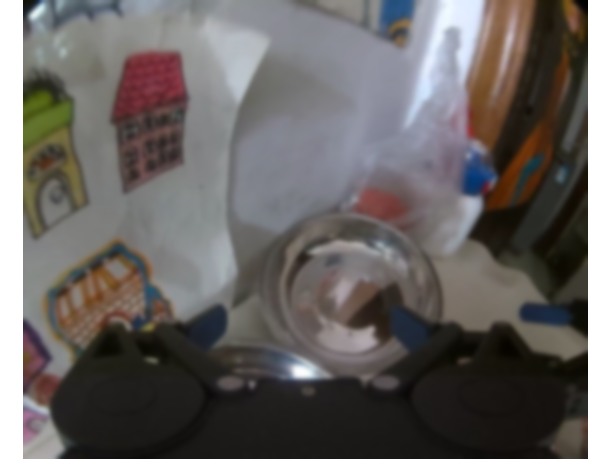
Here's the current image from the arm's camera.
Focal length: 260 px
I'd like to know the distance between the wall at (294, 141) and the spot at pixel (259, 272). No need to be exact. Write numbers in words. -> thirteen centimetres
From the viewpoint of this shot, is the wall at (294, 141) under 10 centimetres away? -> no
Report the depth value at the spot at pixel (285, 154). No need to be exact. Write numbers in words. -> twenty centimetres
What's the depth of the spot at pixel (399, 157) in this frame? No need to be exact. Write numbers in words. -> twenty-five centimetres
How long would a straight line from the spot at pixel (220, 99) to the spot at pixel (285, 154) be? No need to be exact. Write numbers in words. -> eight centimetres
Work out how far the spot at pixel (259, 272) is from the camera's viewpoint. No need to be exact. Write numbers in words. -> twenty-six centimetres
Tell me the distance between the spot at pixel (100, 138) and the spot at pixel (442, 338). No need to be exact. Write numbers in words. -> sixteen centimetres
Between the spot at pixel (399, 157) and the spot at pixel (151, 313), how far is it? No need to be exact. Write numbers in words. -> twenty-six centimetres
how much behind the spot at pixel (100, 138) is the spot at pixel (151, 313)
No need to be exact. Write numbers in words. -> seven centimetres
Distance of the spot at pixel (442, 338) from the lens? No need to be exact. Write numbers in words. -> eight centimetres
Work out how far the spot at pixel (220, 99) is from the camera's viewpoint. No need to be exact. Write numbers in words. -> twelve centimetres
